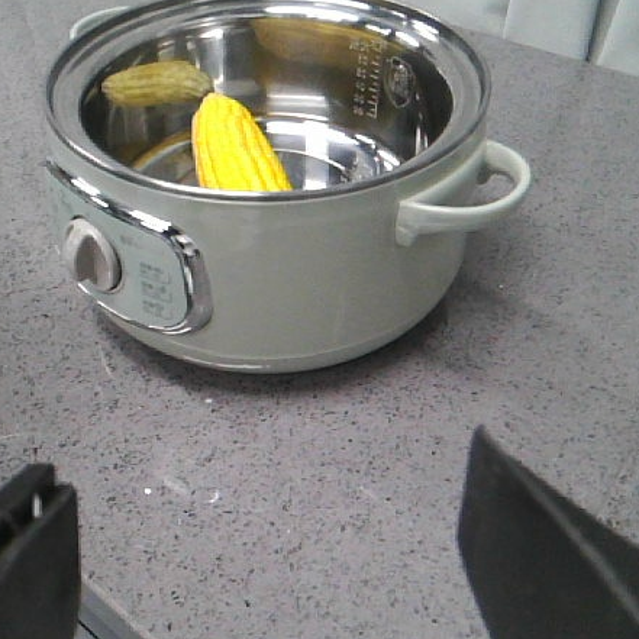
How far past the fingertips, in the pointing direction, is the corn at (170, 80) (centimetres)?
~37.9 centimetres

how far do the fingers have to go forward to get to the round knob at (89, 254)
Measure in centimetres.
~24.3 centimetres

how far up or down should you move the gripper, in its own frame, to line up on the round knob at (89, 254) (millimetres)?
down by 26 millimetres

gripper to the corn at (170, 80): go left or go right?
left

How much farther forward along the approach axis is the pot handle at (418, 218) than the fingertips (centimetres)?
~21.9 centimetres

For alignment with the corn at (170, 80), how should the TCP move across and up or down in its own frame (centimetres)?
left by 5.7 centimetres and up by 5.0 centimetres

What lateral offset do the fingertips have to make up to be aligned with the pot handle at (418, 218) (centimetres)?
right by 7.1 centimetres

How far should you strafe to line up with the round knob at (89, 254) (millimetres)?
left by 85 millimetres

